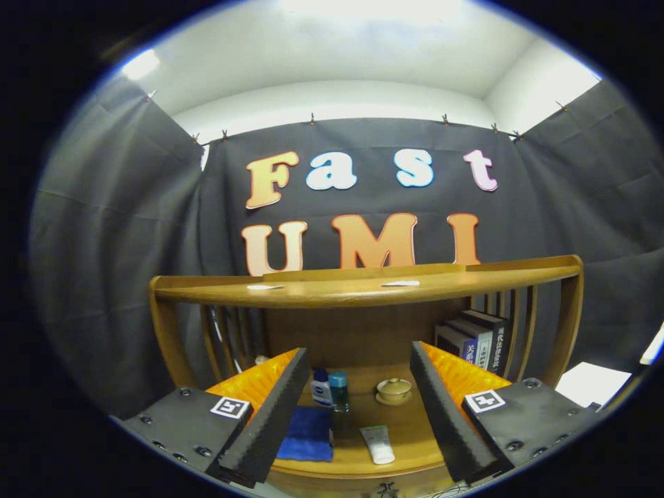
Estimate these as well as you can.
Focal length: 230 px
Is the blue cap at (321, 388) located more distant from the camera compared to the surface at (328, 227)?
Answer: no
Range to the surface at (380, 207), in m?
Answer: 1.038 metres
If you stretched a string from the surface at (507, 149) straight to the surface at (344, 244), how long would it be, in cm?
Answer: 129.8 centimetres
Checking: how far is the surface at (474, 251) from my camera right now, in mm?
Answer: 949 millimetres
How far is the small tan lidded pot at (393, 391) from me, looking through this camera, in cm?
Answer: 43.2 centimetres
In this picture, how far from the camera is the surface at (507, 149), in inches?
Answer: 39.6 inches
